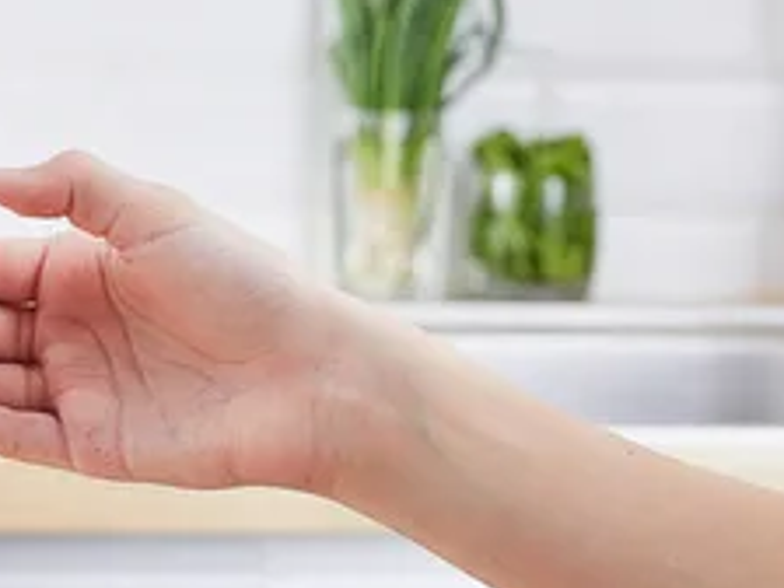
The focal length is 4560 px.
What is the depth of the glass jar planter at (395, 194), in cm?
216.7
